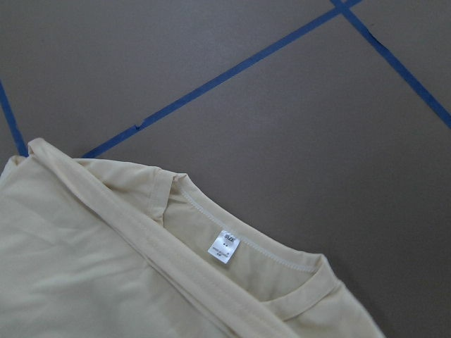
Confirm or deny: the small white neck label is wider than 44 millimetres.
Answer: no
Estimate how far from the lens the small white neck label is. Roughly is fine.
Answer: Around 304 millimetres.
